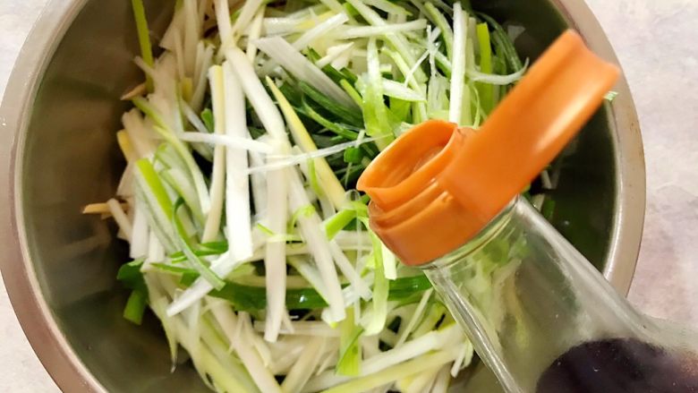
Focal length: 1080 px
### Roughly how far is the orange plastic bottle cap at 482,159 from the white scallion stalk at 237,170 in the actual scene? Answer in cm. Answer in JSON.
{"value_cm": 19.0}

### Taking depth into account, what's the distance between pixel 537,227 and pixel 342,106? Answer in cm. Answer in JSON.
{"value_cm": 14.9}

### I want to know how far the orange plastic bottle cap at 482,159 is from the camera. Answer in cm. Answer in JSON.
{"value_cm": 22.0}

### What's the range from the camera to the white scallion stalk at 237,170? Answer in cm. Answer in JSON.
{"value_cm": 39.8}

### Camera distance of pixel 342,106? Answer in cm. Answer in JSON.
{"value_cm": 40.5}

